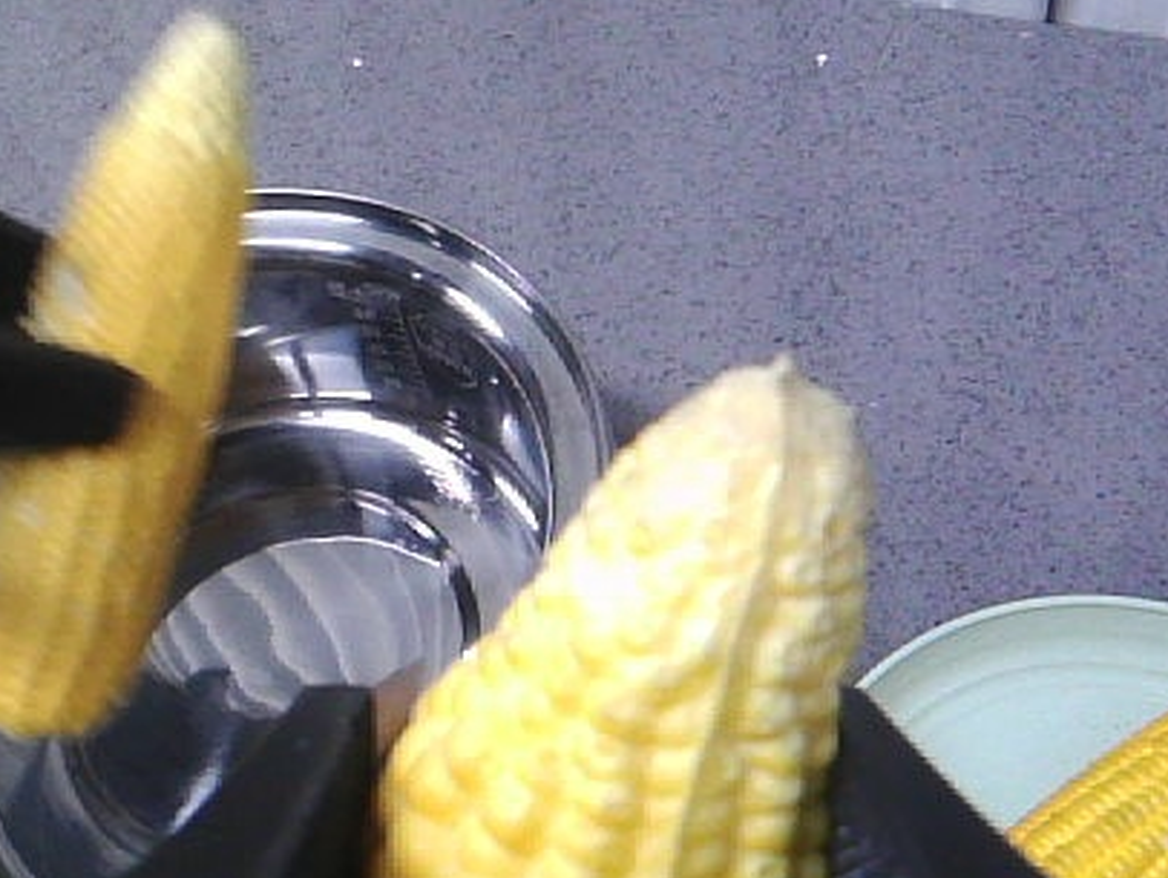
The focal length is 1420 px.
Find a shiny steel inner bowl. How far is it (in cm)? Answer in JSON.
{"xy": [412, 436], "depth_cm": 47.5}
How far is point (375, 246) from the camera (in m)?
0.444
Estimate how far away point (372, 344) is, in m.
0.466
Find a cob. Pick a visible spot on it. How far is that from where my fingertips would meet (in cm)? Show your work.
Where the fingertips would meet: at (587, 788), depth ≈ 12.0 cm
Cob: at (44, 617), depth ≈ 35.5 cm
Ahead = object depth − fingertip depth = 35.5 − 12.0 = 23.5 cm
Right of the fingertips ≈ -13.5 cm
Down from the fingertips ≈ 1.6 cm
Total distance = √(ahead² + right² + down²) = √(23.5² + (-13.5)² + 1.6²) = 27.1 cm
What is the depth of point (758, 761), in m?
0.099
